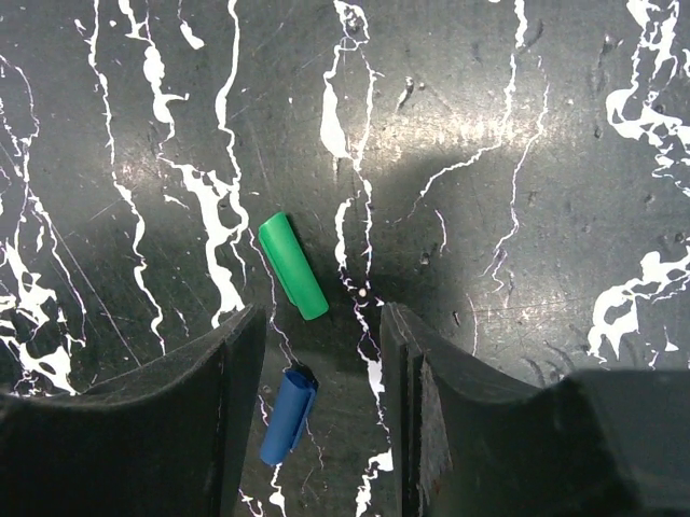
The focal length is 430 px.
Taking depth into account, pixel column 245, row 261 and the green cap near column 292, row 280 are 1 inch apart.
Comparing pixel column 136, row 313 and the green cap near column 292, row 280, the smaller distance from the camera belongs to the green cap near column 292, row 280.
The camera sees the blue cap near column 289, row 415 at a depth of 7 inches.
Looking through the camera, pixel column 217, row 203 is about 7 inches away.
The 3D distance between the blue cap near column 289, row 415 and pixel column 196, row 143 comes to 5 inches.
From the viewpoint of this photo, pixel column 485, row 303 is 6 inches away.
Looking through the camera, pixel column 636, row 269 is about 6 inches away.
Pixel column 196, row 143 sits 7 inches from the camera.
